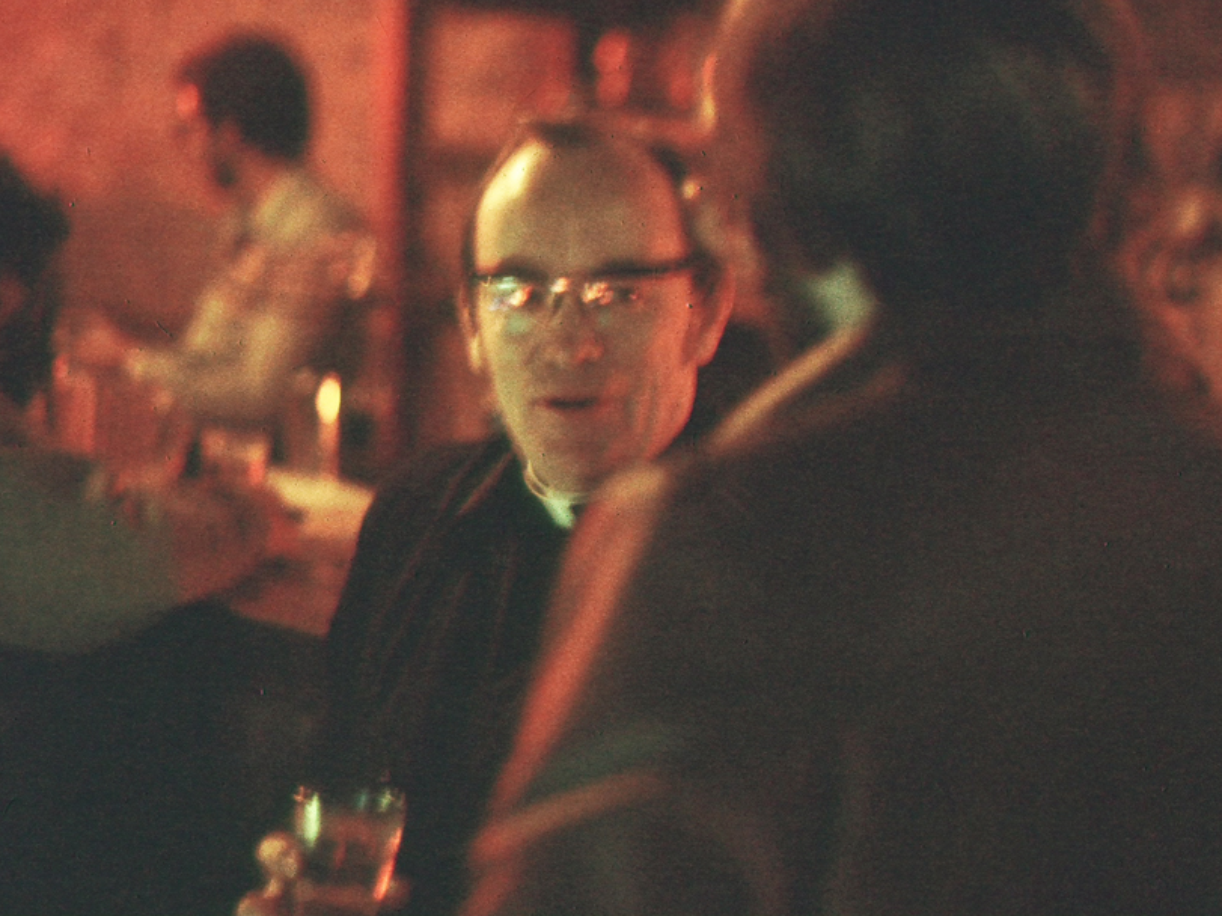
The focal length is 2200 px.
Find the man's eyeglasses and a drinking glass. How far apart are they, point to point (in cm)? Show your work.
Man's eyeglasses: pixel (580, 288), depth ≈ 153.0 cm
Drinking glass: pixel (345, 848), depth ≈ 140.2 cm
Offset in the image plane ≈ 38.8 cm
Depth offset = 153.0 − 140.2 = 12.8 cm
Distance = √(offset in the image plane² + depth offset²) = √(38.8² + 12.8²) = 40.9 cm
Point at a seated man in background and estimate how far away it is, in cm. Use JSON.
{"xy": [262, 247], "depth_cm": 279.5}
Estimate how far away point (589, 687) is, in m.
0.912
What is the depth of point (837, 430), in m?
0.934
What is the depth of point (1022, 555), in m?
0.918
